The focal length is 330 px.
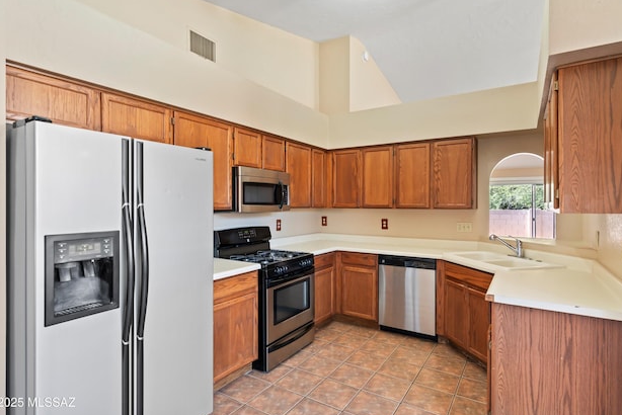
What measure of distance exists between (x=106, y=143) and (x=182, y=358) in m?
1.25

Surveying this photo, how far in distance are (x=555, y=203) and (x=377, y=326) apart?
7.75 feet

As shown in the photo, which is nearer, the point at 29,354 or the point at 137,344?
the point at 29,354

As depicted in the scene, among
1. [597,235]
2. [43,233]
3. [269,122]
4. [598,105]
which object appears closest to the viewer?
[43,233]

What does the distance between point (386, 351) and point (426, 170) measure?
196cm

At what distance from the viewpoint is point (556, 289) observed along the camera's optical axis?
1.90 metres

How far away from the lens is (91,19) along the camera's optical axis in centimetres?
191

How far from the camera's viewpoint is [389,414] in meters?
2.18

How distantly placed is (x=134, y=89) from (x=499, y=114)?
3241 mm

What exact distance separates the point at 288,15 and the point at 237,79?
1.13 m

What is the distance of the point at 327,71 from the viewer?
4.53 meters

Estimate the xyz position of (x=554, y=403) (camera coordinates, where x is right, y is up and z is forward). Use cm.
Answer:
(123, -99, 167)

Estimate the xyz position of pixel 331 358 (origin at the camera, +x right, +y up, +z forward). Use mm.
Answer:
(187, -1366, 2974)

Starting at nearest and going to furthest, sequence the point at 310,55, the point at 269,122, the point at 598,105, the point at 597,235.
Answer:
the point at 598,105 → the point at 597,235 → the point at 269,122 → the point at 310,55

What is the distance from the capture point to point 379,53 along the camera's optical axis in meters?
4.36

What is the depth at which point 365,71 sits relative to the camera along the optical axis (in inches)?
185

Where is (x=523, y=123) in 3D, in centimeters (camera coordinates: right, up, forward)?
(204, 80, 315)

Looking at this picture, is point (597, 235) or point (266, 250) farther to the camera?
point (266, 250)

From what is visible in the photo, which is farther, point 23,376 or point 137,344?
point 137,344

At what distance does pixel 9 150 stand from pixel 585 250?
3674 millimetres

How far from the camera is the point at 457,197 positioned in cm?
352

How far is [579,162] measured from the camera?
1.63 metres

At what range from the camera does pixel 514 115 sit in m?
3.20
